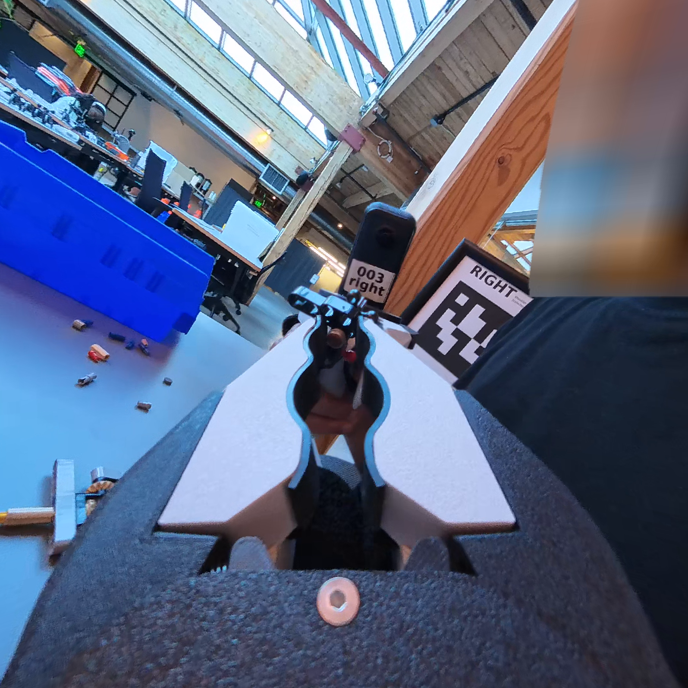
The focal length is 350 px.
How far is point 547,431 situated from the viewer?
0.246m

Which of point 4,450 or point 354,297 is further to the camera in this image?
point 4,450

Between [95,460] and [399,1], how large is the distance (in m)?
5.851

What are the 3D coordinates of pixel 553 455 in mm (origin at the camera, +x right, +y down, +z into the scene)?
(143, 77, 233)

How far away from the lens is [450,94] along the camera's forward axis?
391.3 centimetres

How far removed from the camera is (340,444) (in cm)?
60.1

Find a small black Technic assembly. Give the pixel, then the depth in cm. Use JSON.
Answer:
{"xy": [326, 305], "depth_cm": 14.4}

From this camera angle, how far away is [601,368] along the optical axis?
0.243 metres

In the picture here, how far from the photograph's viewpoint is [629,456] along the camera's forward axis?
20.4 centimetres

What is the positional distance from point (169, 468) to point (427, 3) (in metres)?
5.603

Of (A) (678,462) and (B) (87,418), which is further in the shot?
(B) (87,418)

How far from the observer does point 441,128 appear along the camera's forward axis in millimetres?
4533

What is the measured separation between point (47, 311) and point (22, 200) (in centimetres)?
11.0

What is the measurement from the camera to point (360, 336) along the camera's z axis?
127 mm

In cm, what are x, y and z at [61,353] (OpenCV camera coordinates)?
(-22.9, 0.8, 28.2)

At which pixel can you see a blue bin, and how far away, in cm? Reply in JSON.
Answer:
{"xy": [64, 224], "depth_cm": 34.9}

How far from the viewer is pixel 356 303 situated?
151 mm

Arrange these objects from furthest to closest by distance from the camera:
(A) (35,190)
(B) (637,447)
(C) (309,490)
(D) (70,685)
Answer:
(A) (35,190) → (B) (637,447) → (C) (309,490) → (D) (70,685)

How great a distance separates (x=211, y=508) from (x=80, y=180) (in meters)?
0.615
